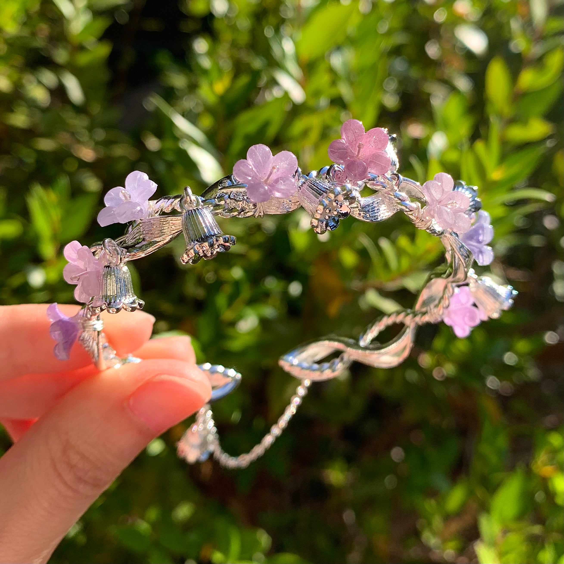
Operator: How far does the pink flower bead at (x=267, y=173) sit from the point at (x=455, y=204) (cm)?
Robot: I'd say 3.2 cm.
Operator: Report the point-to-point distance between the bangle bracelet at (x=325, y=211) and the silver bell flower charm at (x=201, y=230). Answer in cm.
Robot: roughly 1.9 cm
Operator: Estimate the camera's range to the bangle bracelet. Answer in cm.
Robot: Approximately 11.5 cm.
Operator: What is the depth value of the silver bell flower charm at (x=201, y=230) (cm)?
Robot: 11.2 cm or so.
